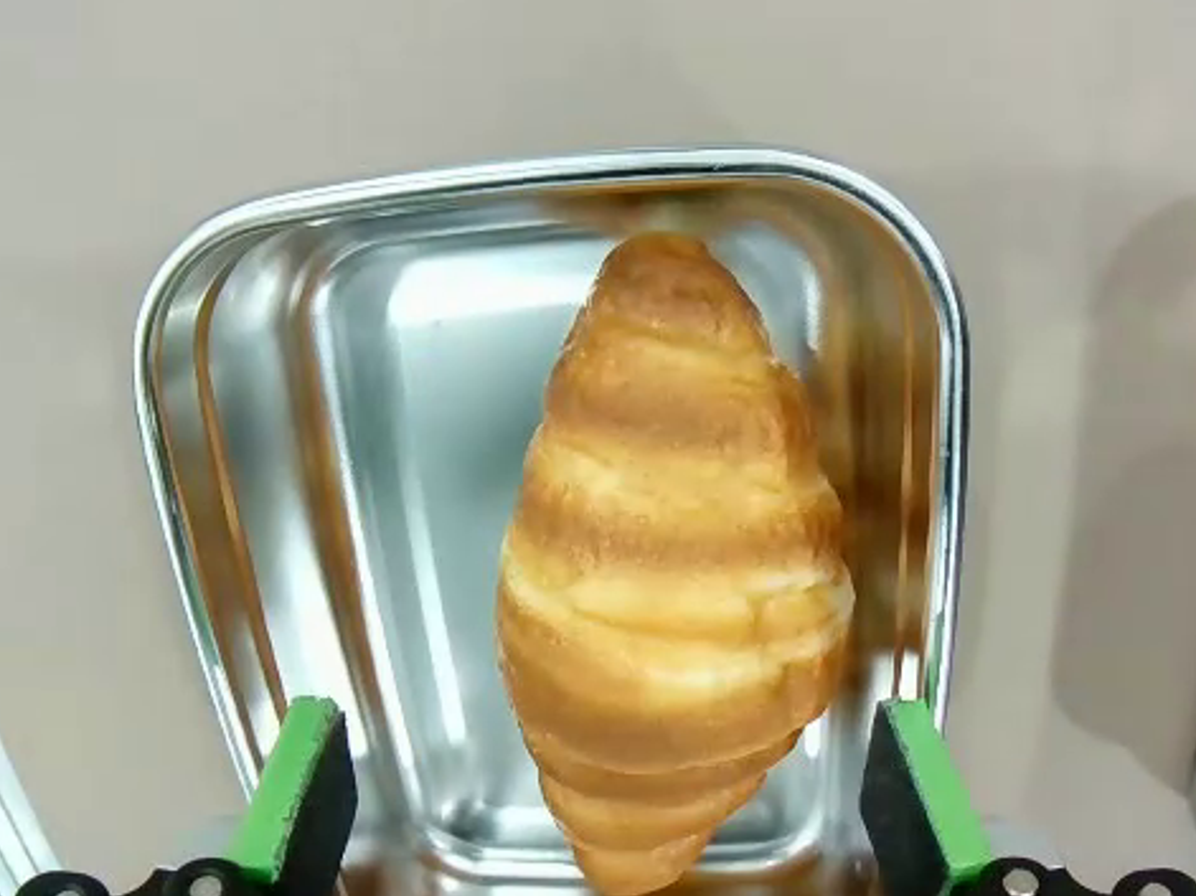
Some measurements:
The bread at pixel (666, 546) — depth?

The bread at pixel (666, 546) sits about 0.151m away.

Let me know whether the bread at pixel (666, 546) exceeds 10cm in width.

no

